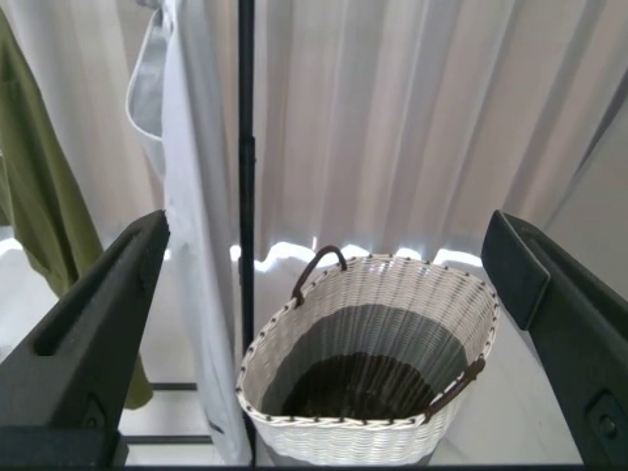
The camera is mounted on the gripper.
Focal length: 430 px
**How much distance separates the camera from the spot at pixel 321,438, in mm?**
Roughly 604 millimeters.

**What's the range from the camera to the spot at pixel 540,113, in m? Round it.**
Roughly 1.40 meters from the viewpoint.

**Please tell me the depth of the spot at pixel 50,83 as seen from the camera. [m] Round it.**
About 1.14 meters from the camera.

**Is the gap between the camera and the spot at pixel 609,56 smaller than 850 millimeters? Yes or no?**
no

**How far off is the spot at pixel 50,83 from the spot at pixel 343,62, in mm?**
That's roughly 831 millimeters.

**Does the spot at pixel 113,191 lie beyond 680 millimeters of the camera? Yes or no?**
yes

